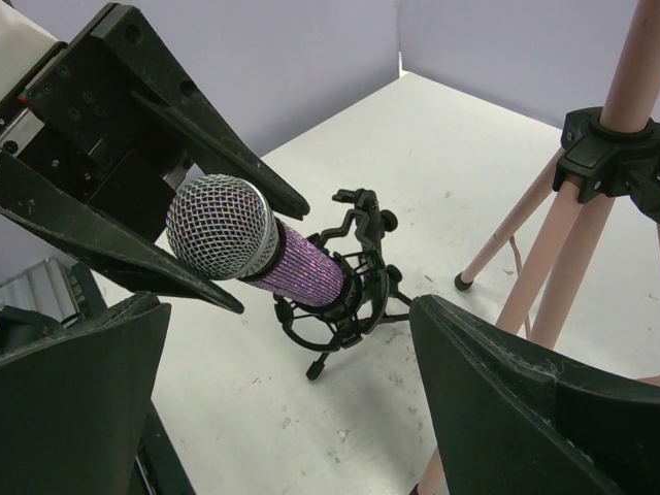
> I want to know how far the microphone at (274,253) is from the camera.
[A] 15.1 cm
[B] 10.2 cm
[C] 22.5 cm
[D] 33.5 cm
[C] 22.5 cm
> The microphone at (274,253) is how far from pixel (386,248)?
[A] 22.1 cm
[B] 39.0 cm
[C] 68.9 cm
[B] 39.0 cm
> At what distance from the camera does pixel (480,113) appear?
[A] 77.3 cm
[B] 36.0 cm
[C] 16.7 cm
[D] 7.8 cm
[A] 77.3 cm
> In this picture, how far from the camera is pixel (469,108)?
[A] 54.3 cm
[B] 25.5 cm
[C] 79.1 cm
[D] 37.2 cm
[C] 79.1 cm
